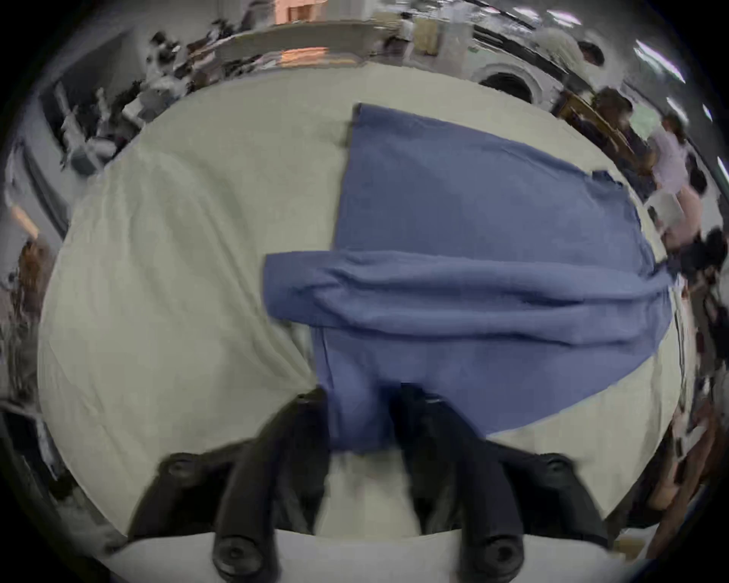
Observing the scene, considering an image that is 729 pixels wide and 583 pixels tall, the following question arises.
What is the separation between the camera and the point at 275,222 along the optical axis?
0.468ft

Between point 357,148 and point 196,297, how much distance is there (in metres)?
0.19

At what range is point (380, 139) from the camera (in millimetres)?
183

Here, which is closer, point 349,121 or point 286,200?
point 286,200

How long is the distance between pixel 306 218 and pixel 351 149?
3.67 inches

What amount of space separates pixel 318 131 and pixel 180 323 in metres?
0.23

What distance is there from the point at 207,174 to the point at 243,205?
0.284ft

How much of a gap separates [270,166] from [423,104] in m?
0.27

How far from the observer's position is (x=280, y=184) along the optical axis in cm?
15.5

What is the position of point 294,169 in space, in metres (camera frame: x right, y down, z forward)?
(-0.061, -0.106, 0.162)

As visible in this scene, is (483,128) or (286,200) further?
(483,128)

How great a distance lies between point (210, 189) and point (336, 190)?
4.85 inches

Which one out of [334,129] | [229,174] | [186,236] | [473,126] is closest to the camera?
[186,236]

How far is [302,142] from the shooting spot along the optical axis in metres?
0.18

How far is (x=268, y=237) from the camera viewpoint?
0.457 feet

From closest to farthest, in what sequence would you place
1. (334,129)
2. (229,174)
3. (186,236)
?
(186,236) < (229,174) < (334,129)

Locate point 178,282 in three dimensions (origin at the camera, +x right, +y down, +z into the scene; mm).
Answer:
(-140, -7, 123)

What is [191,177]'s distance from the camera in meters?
0.16

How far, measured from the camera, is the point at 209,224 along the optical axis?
0.14 metres

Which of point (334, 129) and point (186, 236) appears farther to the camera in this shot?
point (334, 129)

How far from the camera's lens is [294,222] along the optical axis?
145 millimetres

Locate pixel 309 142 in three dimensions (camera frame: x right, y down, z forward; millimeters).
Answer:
(-56, -151, 180)

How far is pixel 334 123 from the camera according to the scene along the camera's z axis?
0.657 feet
